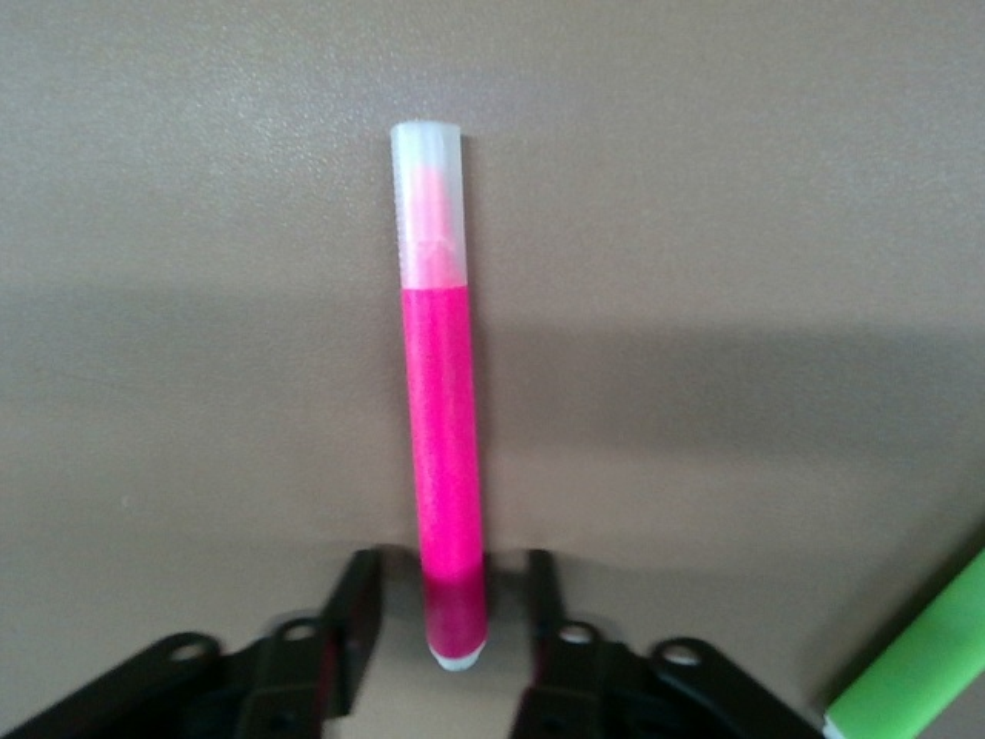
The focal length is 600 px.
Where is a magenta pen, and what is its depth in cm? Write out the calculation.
Pixel: (439, 447)
Edge pixels: (425, 122), (457, 668)
Span in pixels = √((457 − 425)² + (668 − 122)²) = 547 px
Real span ≈ 13.0 cm
Depth = focal length × real span / span in pixels = 600 × 13.0 / 547 = 14.3 cm
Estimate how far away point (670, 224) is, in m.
0.136
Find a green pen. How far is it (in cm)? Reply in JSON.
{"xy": [907, 678], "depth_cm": 14.3}
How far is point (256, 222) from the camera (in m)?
0.144
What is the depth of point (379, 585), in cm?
15.8
